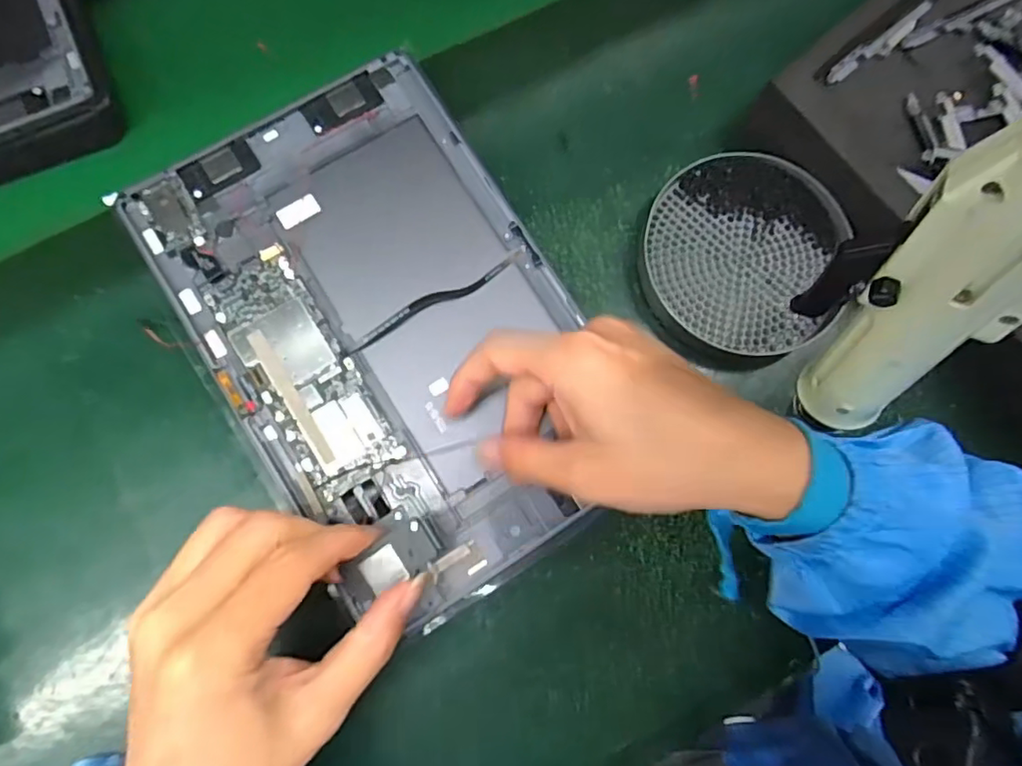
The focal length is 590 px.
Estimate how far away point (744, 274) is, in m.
0.309
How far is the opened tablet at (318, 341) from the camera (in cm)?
29.1
